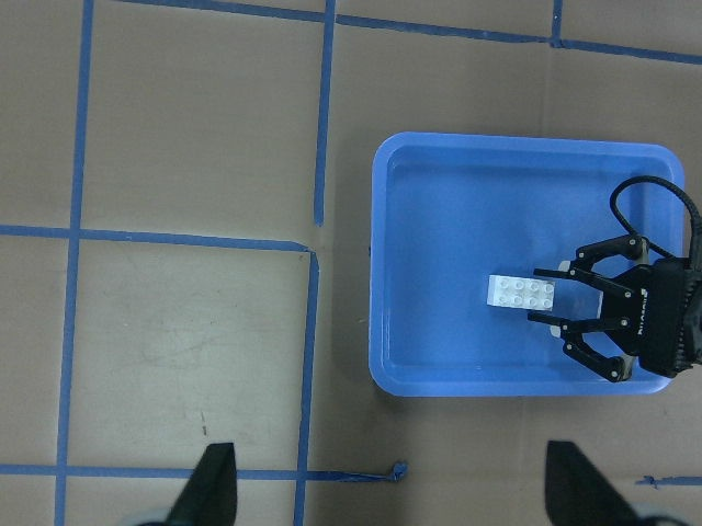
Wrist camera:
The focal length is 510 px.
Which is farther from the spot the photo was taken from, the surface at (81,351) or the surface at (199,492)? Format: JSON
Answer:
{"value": "surface at (81,351)"}
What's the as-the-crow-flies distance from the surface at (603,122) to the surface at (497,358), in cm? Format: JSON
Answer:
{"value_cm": 28.7}
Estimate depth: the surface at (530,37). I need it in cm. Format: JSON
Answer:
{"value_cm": 55.2}
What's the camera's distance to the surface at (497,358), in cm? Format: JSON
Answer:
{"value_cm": 55.2}
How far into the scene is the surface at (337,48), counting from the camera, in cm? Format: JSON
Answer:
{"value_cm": 53.2}
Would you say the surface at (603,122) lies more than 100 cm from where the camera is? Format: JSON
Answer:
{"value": false}
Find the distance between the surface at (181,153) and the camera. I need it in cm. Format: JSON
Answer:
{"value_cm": 51.8}
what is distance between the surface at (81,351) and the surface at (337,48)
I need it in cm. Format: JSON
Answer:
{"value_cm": 40.5}
